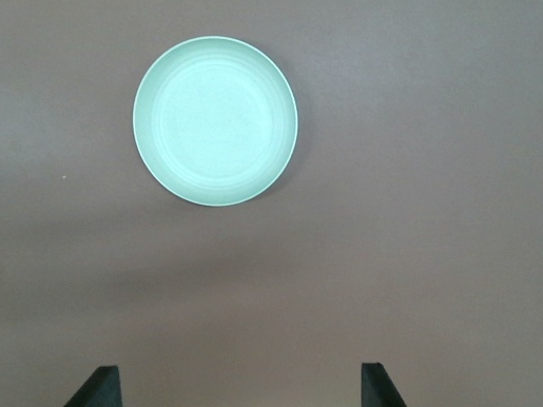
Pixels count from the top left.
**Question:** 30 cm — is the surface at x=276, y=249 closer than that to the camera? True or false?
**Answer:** False.

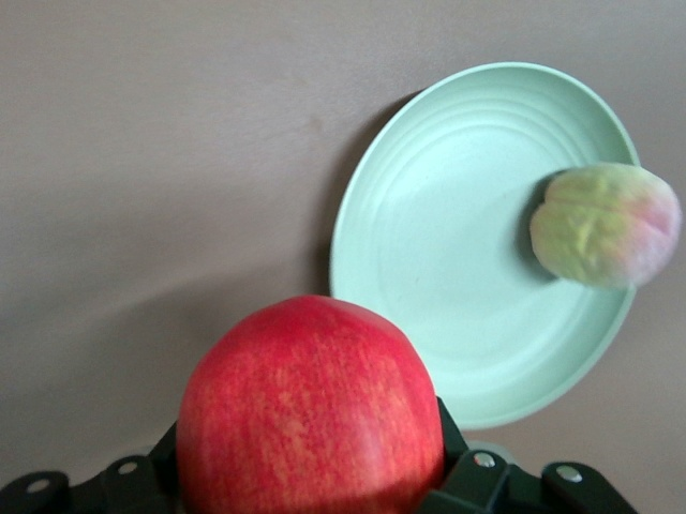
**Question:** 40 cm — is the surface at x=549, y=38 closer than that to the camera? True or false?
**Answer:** True.

